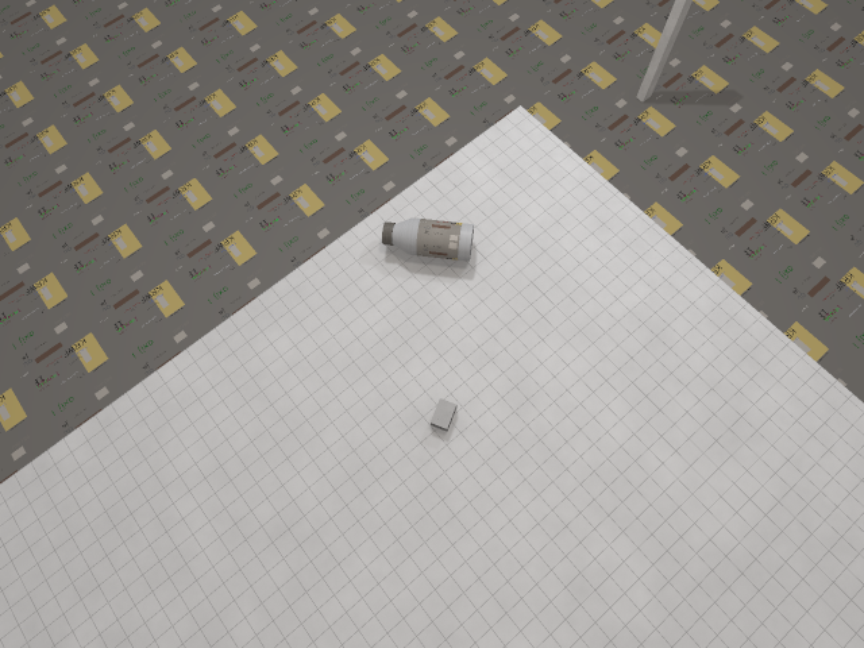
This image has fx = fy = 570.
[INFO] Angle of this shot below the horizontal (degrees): 69
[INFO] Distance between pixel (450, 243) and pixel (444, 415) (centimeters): 21.6
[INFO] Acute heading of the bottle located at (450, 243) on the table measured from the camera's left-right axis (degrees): 9
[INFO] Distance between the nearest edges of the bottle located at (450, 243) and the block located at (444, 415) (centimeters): 18.4
